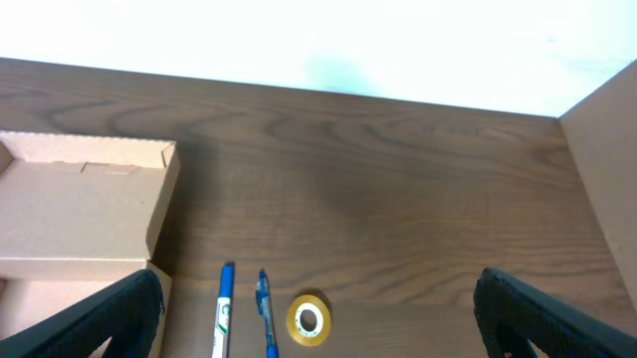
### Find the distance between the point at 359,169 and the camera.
The depth is 51.4 centimeters.

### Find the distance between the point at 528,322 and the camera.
The depth is 7.3 centimeters.

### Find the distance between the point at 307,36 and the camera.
The depth is 47.7 centimeters.

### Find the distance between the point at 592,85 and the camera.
The depth is 55.0 centimeters.

